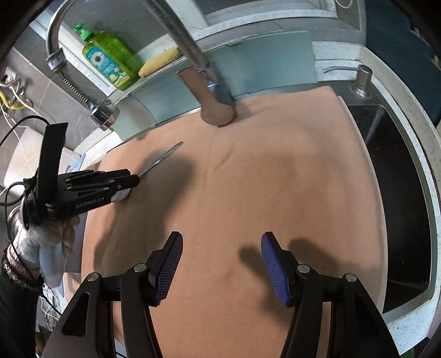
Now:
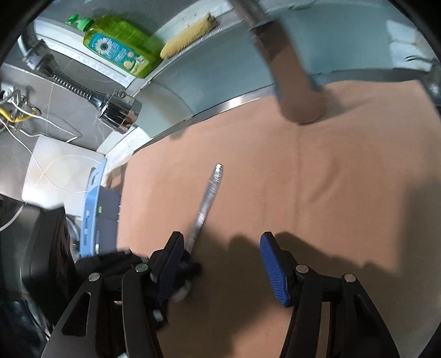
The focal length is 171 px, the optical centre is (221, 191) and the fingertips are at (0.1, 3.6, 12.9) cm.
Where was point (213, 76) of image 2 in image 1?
[173, 95]
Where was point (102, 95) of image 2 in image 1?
[94, 101]
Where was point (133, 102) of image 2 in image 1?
[114, 109]
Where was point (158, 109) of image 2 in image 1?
[131, 117]
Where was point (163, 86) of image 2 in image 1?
[136, 99]
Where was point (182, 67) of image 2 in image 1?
[152, 85]
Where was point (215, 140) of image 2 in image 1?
[165, 139]
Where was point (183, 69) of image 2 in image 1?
[153, 87]
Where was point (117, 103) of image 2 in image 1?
[104, 108]
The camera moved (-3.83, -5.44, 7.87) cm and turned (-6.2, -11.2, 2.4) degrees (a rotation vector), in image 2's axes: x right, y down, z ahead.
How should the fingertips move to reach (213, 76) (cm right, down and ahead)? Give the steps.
Match in image 1: (173, 95)
Lens distortion: too large to triangulate
Depth by eye ≈ 20.5 cm
Right of the camera ≈ -1.1 cm
Down from the camera ≈ -16.4 cm
From the fingertips = (right, down, depth) − fingertips = (-1.1, -16.4, 20.5) − (0.1, 3.6, 12.9) = (-1.2, -20.0, 7.6) cm
Is that point where the fingertips would close? no
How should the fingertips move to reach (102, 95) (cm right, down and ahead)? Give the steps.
Match in image 1: (94, 101)
Lens distortion: too large to triangulate
Depth by eye ≈ 14.6 cm
Right of the camera ≈ -14.5 cm
Down from the camera ≈ -11.6 cm
From the fingertips = (right, down, depth) − fingertips = (-14.5, -11.6, 14.6) − (0.1, 3.6, 12.9) = (-14.6, -15.2, 1.7) cm
Is that point where the fingertips would close? no
